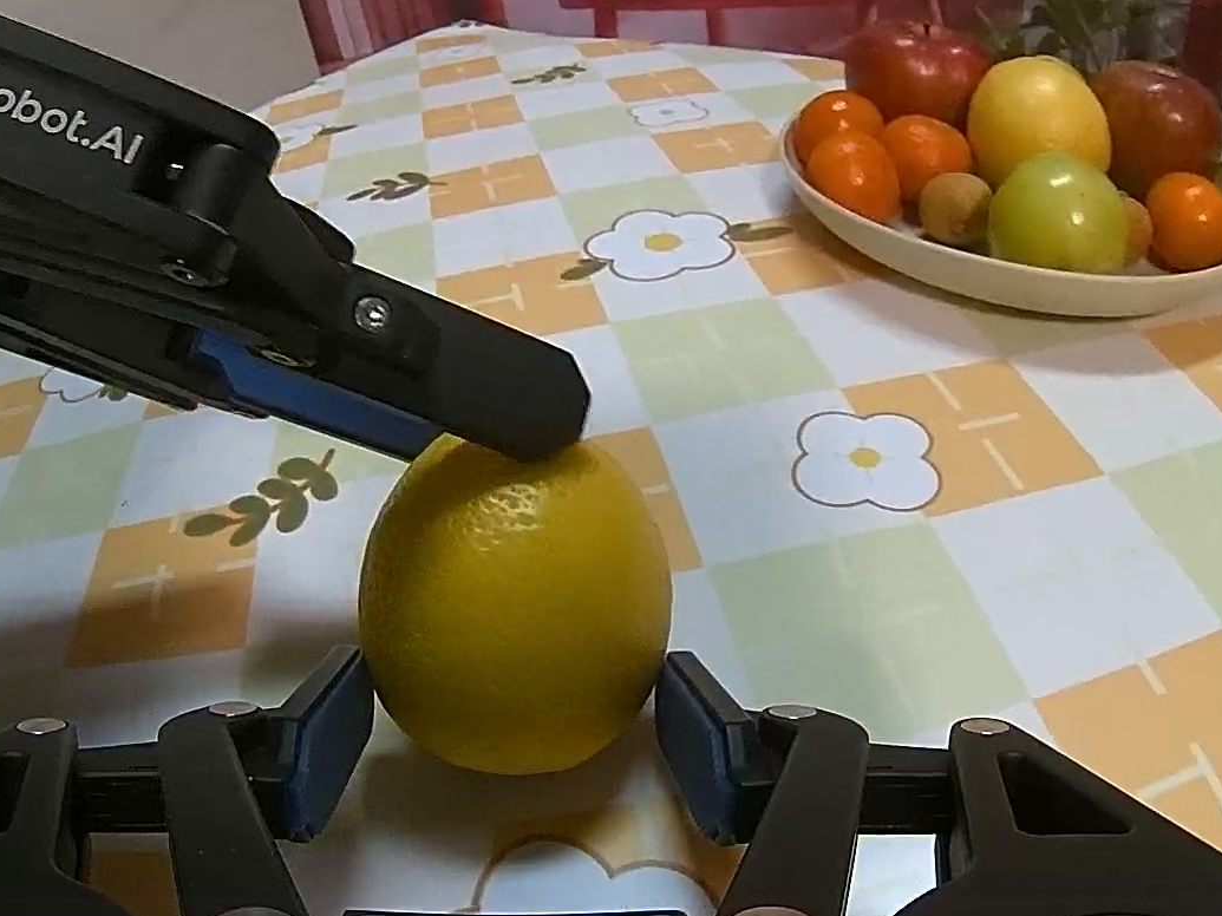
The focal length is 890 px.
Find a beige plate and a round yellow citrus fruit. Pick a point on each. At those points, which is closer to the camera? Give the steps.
Beige plate: pixel (1142, 292), depth ≈ 20.6 cm
Round yellow citrus fruit: pixel (511, 590), depth ≈ 11.9 cm
Compare the depths: 11.9 < 20.6
Closer to the camera: round yellow citrus fruit
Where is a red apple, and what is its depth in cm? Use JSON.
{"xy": [912, 69], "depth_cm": 29.6}
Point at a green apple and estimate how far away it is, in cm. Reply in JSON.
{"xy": [1057, 213], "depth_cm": 21.5}
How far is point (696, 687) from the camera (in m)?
0.12
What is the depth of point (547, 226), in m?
0.35
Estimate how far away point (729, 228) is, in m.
0.32
